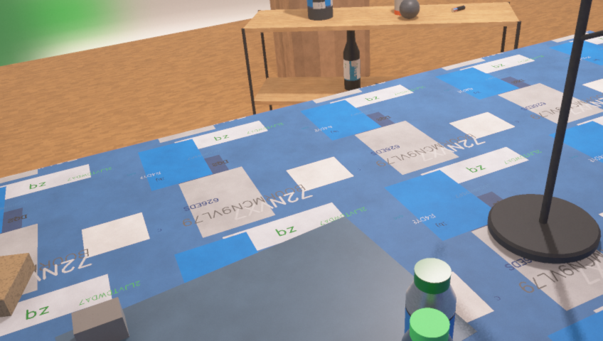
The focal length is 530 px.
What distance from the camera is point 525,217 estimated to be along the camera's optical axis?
628 millimetres

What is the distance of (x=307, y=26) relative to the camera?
176.5 centimetres

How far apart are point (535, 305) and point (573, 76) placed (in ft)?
0.755

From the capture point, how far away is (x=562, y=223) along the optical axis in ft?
2.012

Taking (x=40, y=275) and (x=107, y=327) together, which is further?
(x=40, y=275)

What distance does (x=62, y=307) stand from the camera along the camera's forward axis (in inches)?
22.82

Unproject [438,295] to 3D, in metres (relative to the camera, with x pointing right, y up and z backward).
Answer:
(0.113, -0.103, -0.437)

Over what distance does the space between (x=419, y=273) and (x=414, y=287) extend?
0.016 metres

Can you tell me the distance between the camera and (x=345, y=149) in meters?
0.831

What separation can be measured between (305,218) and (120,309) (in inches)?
9.99

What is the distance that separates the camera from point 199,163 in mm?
828

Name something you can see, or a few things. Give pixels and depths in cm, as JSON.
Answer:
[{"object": "block", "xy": [100, 322], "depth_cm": 51.6}, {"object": "bottle", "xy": [431, 290], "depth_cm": 43.4}]

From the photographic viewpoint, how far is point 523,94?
95.1 cm

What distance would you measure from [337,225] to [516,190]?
245 millimetres

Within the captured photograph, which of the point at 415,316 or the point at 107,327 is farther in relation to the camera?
the point at 107,327

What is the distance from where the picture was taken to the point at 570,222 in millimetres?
614

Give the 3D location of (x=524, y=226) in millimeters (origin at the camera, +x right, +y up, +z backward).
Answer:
(258, -65, -614)
